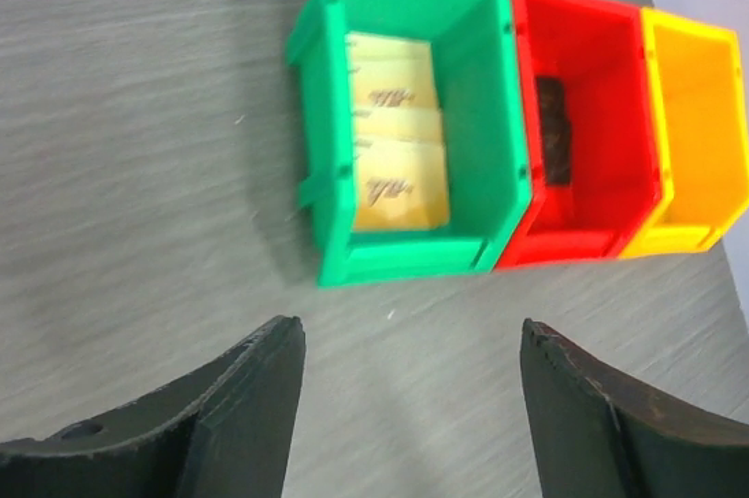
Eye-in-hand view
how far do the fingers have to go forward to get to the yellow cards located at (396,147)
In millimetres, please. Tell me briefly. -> It's 210 mm.
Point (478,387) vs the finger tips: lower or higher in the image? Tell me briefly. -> In the image, point (478,387) appears lower than the finger tips.
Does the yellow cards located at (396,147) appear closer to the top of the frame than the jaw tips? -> Yes.
